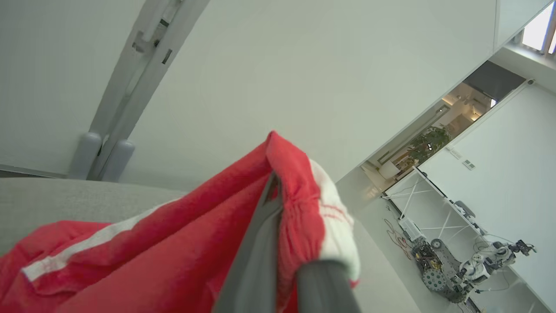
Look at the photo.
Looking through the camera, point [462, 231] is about 281 cm away.
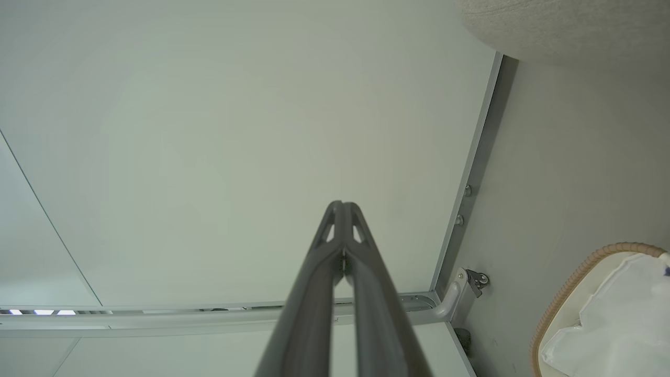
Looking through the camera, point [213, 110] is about 59 cm away.
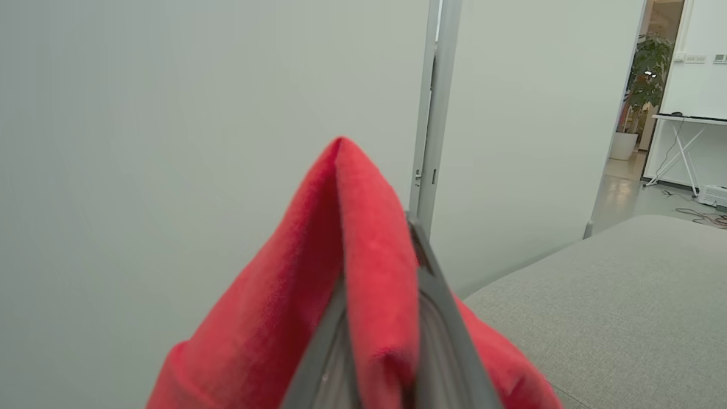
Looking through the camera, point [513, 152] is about 98 cm away.
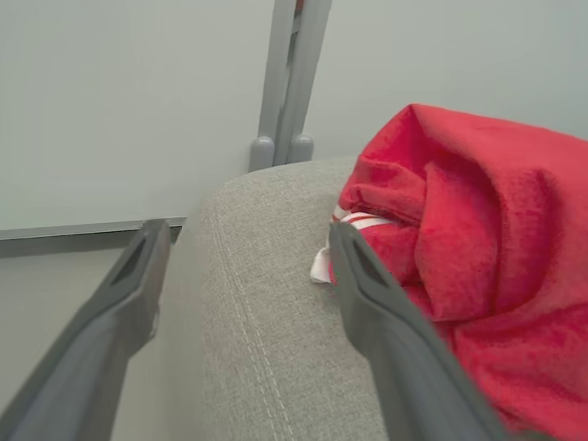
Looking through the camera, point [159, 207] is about 68 cm away.
